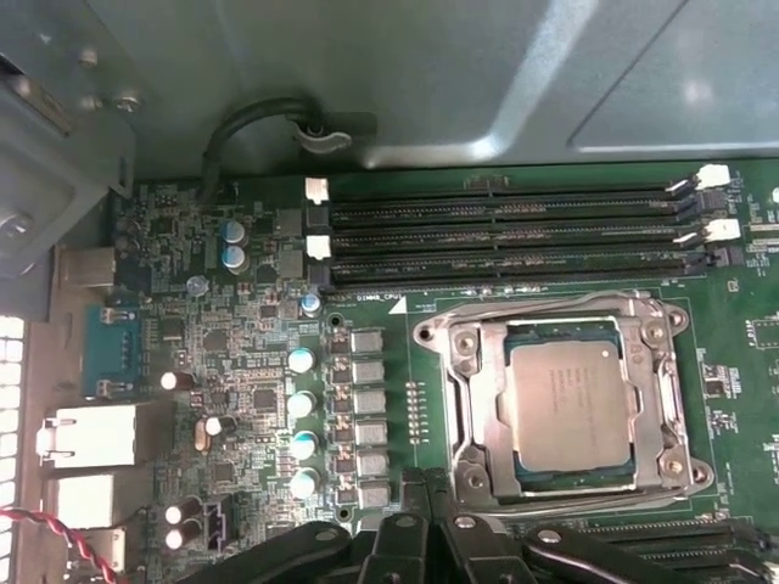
For a 8 cm opening, is the dull silver square cpu narrow enough?
a) No b) Yes
b
How far from the camera would you say the thin metal cpu cover is?
a) 142.1 cm b) 69.4 cm c) 33.9 cm d) 16.5 cm
d
dist the thin metal cpu cover at column 478, row 391 to the green motherboard at column 402, row 330?
a) 2.0 cm b) 3.4 cm
b
From where this photo was taken, how far away is the green motherboard?
a) 35.2 cm b) 17.5 cm
b
